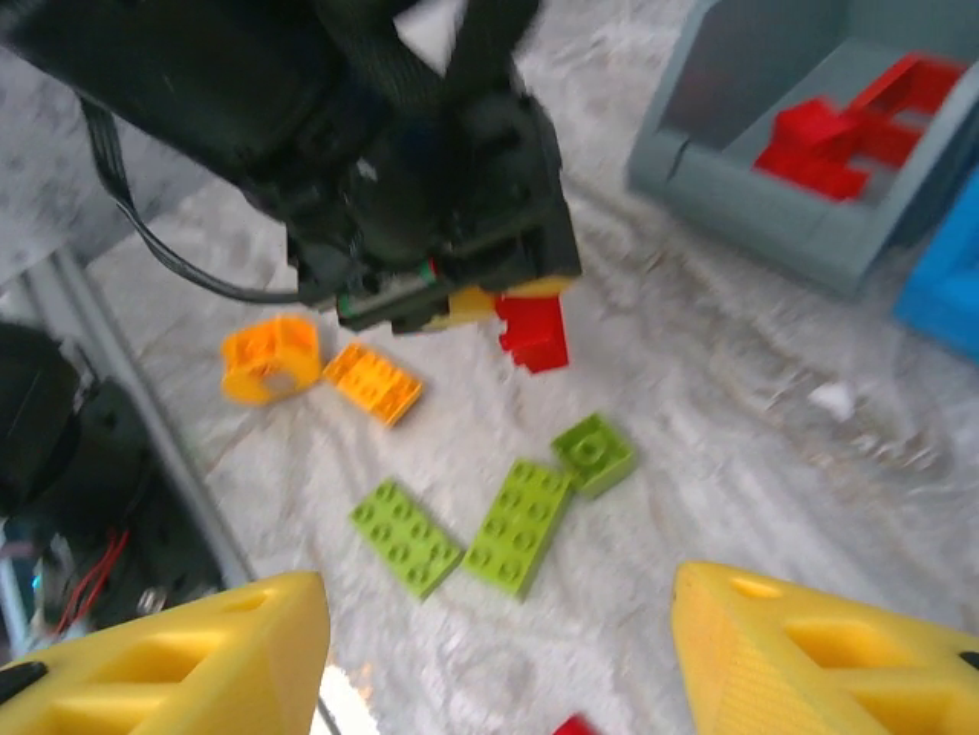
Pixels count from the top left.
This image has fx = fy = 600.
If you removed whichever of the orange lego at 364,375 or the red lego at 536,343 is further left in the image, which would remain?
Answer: the red lego
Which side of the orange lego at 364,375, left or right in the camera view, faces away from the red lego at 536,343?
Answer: left
